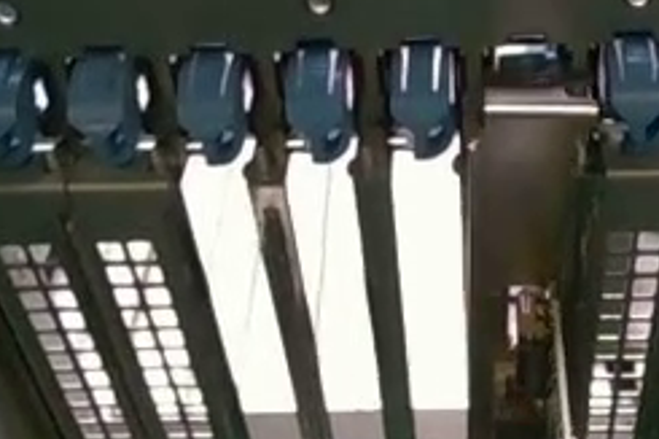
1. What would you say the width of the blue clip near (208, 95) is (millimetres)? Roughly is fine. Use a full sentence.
The blue clip near (208, 95) has a width of 14 mm.
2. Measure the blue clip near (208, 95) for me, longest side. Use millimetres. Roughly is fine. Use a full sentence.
The estimate for the length of the blue clip near (208, 95) is 21 mm.
